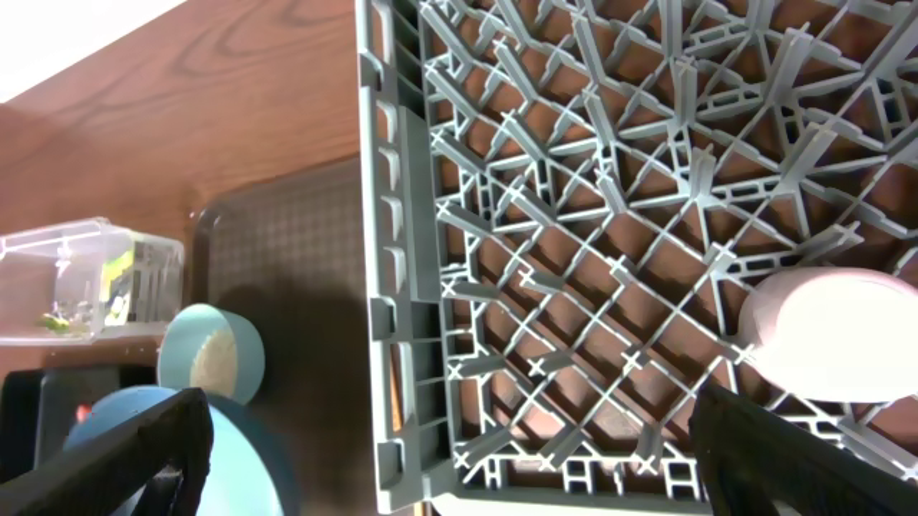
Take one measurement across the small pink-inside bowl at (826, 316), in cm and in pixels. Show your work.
Actual span ≈ 6.2 cm
Edge pixels: (828, 268), (828, 400)
Span in the image = 400 − 268 = 132 px
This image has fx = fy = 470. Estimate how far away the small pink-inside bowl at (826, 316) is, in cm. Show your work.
Distance = focal length × actual span ÷ span in the image = 470 × 6.2 ÷ 132 = 22.1 cm
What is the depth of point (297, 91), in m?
0.521
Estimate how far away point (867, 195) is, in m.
0.280
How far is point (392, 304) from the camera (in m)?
0.332
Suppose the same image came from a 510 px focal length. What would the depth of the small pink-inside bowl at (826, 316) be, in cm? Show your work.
Distance = focal length × actual span ÷ span in the image = 510 × 6.2 ÷ 132 = 24.0 cm
